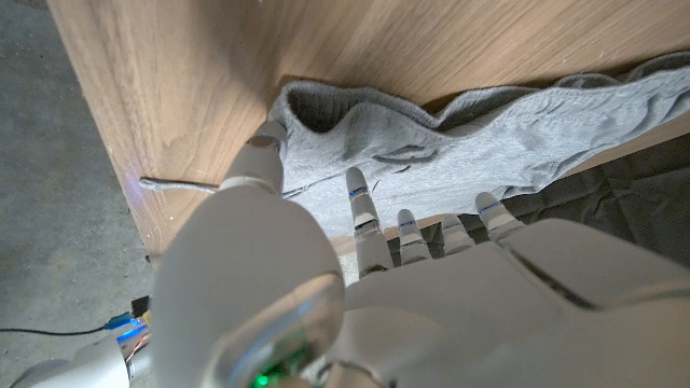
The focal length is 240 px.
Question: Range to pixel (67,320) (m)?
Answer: It's roughly 0.657 meters from the lens.

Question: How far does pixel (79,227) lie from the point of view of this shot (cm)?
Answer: 73.4 centimeters.

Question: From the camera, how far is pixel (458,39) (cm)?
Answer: Depth: 13.2 centimeters.

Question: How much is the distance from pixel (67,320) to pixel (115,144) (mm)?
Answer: I get 856 millimeters.

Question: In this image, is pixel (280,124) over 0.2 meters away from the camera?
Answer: no

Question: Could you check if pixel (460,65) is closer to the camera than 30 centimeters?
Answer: yes

